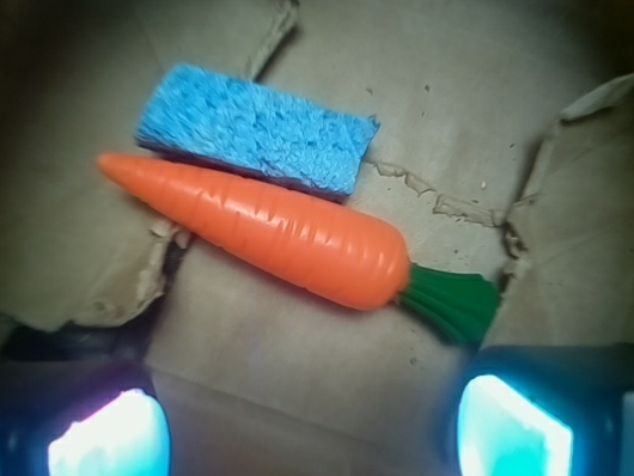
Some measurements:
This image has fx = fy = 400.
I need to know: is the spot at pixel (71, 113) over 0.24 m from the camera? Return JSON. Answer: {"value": false}
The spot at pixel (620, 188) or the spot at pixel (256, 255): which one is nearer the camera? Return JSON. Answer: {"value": "spot at pixel (256, 255)"}
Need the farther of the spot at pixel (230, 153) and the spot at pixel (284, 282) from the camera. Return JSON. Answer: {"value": "spot at pixel (284, 282)"}
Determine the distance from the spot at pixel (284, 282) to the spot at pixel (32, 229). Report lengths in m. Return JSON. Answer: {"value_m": 0.090}
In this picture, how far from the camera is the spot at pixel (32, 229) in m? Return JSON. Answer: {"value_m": 0.128}
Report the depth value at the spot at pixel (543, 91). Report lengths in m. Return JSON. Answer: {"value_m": 0.146}
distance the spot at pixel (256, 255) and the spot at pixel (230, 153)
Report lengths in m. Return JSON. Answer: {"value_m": 0.030}
